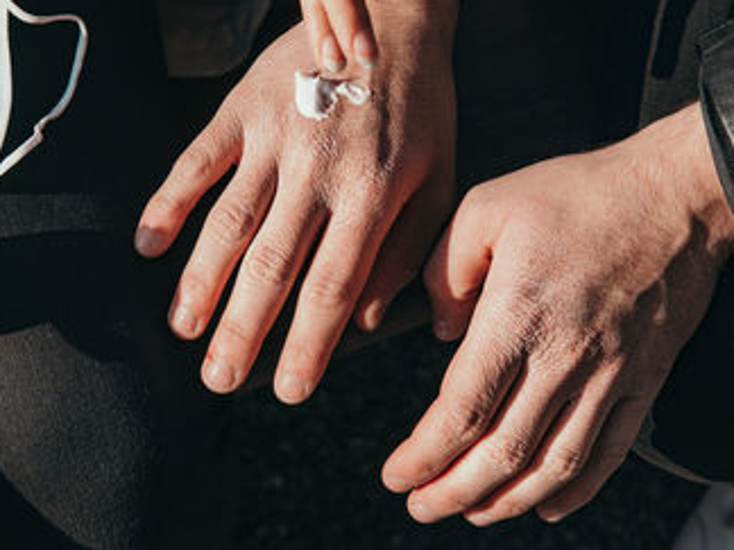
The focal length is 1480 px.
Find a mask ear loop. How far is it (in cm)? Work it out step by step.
Location: (64, 96)
Endpoints: (3, 175), (66, 14)
Size in pixels = √((66 - 3)² + (175 - 14)²) = 173 px
Real size ≈ 7.0 cm
Distance = focal length × real size / size in pixels = 1480 × 7.0 / 173 = 59.9 cm
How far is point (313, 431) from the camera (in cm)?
80.8
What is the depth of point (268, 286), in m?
0.605
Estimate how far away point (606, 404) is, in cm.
59.6
